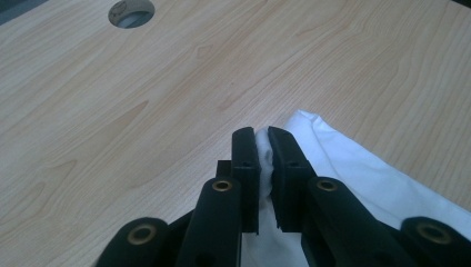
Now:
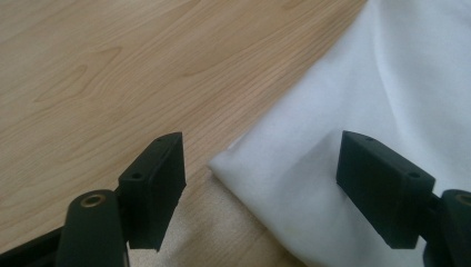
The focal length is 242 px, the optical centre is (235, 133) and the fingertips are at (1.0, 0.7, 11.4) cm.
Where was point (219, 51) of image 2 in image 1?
[163, 159]
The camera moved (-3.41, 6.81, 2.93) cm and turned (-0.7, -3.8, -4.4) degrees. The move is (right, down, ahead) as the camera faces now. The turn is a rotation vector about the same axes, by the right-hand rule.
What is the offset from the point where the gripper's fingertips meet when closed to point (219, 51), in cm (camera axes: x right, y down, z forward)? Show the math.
Same point in image 1: (163, 159)
Lens distortion: small
Without the rotation = (163, 159) rotated by (0.7, 3.8, 4.4) degrees = (179, 151)
Disparity in y = 151 - 51 = 100 px
Pixels from centre = 151 - 133 = 18 px
Depth = (focal length * move down - pixels from centre * move ahead) / disparity = (242 * 6.81 - 18 * 2.93) / 100 = (1648.02 - 52.74) / 100 = 1595.28 / 100 = 16.0 cm
Right of the camera = (x - centre x) * depth / focal length = (219 - 235) * 16.0 / 242 = -1.1 cm
Down from the camera = (y - centre y) * depth / focal length = (51 - 133) * 16.0 / 242 = -5.4 cm
From the fingertips = (right, down, depth) - fingertips = (-1.1, -5.4, 16.0) - (1.0, 0.7, 11.4) = (-2.1, -6.1, 4.6) cm
Would closing now pinch that exact spot? no
